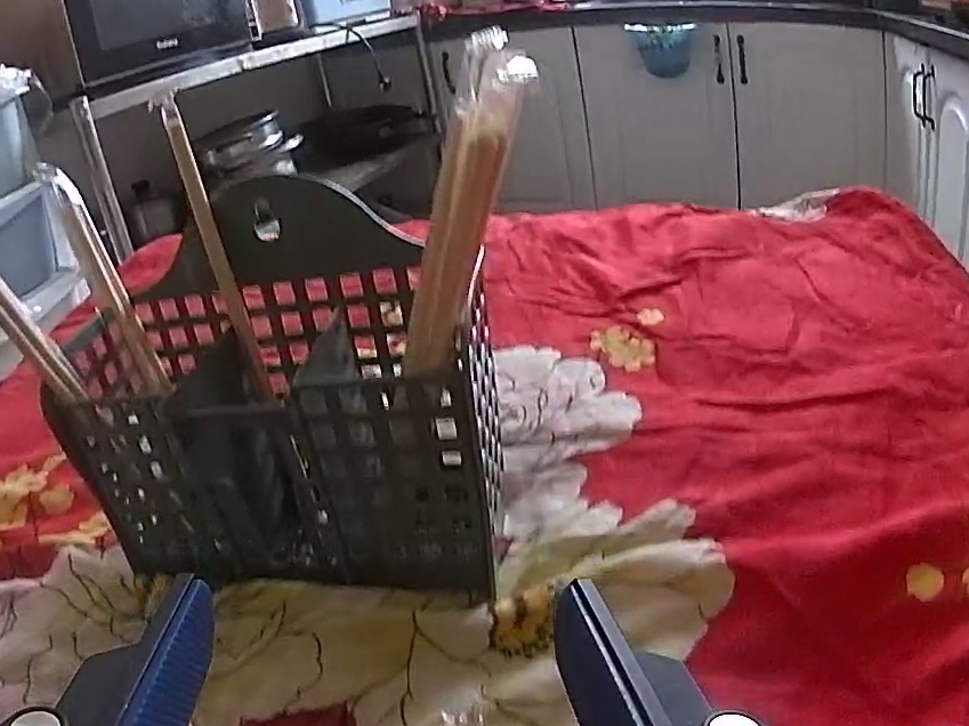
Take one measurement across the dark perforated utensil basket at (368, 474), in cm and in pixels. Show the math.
True span ≈ 16.8 cm
Edge pixels: (264, 578), (288, 177)
Span in pixels = √((288 − 264)² + (578 − 177)²) = 402 px
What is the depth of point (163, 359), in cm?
32.4
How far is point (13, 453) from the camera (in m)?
0.45
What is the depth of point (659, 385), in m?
0.36
